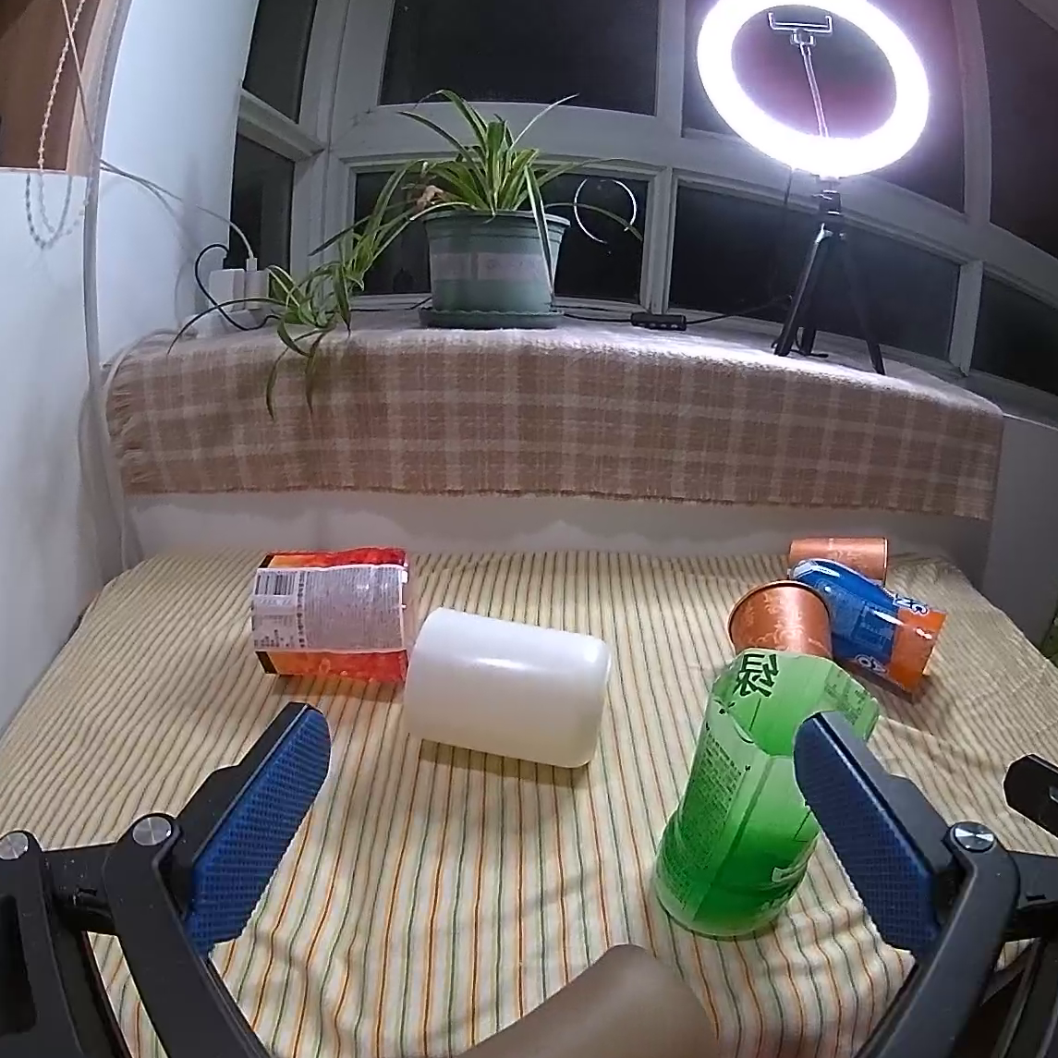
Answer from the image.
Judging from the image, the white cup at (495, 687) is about 9.6 centimeters long.
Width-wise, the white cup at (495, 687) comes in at 6.7 centimeters.
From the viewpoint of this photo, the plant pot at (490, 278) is 49.3 centimeters away.
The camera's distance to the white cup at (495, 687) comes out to 26.5 centimeters.
